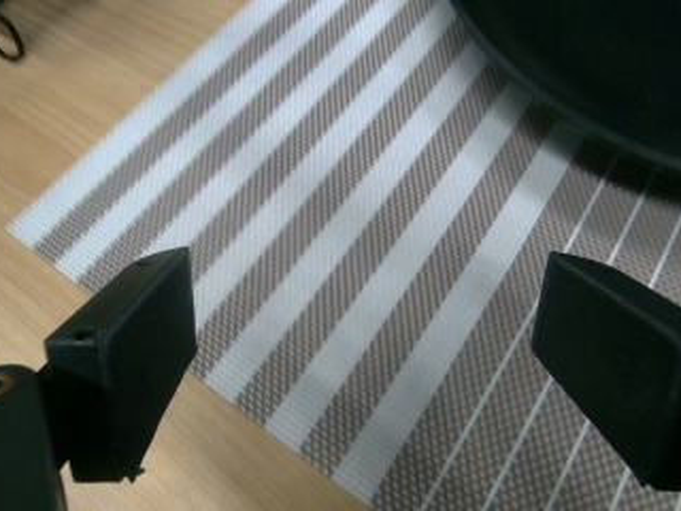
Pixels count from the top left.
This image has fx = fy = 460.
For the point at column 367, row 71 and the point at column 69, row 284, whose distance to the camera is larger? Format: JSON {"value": "point at column 367, row 71"}
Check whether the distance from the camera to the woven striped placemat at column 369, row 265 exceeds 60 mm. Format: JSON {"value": true}
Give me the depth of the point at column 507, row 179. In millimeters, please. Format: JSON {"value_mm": 161}
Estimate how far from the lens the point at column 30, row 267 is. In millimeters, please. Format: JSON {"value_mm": 152}
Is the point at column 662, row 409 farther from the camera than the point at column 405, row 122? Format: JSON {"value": false}
